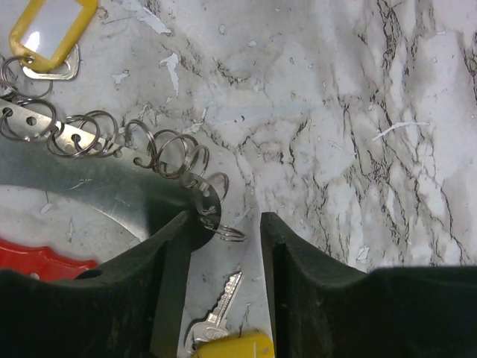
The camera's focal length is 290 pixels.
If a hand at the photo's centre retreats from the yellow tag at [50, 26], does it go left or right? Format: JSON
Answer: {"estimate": "right"}
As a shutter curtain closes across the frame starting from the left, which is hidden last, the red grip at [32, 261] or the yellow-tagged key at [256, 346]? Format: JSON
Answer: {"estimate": "the yellow-tagged key"}
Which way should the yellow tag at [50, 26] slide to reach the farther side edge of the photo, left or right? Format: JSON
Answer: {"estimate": "right"}
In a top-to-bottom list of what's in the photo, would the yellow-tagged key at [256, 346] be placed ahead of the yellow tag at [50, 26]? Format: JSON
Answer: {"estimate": "no"}
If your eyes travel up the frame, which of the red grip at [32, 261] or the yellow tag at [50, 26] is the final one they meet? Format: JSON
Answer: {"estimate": "the yellow tag"}
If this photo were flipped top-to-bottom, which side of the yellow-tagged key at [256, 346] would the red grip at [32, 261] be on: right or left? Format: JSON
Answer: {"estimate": "left"}
